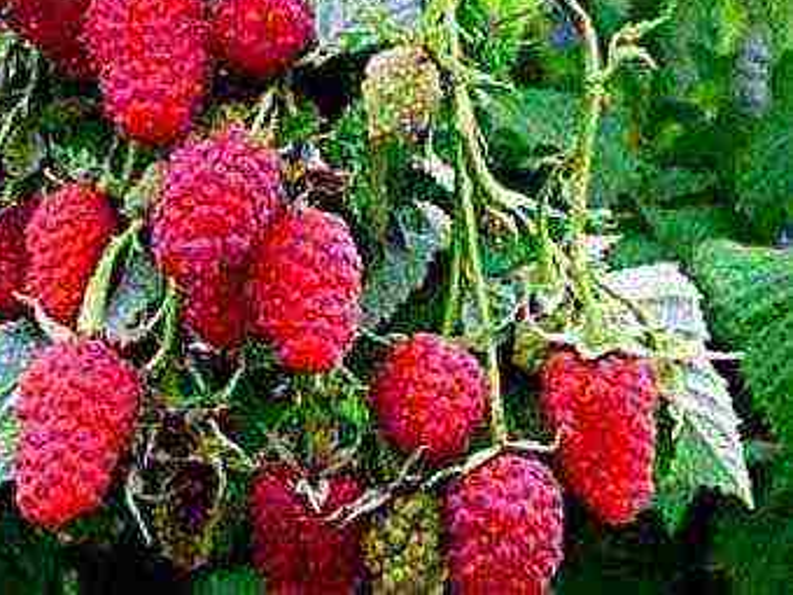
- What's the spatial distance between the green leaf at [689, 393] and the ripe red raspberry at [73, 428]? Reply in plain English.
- The estimated distance from the ripe red raspberry at [73, 428] to the green leaf at [689, 393] is 13.8 cm.
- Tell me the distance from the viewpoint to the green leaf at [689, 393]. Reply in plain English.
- From the look of it, the green leaf at [689, 393] is 66.3 cm from the camera.
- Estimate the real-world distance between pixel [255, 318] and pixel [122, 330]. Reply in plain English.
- Straight-line distance, pixel [255, 318] to pixel [122, 330]: 3.2 cm.
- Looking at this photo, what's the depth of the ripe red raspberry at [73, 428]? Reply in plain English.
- The ripe red raspberry at [73, 428] lies at roughly 57.4 cm from the camera.
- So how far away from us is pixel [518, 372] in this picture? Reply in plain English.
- Seen from the camera, pixel [518, 372] lies at a depth of 63.0 cm.
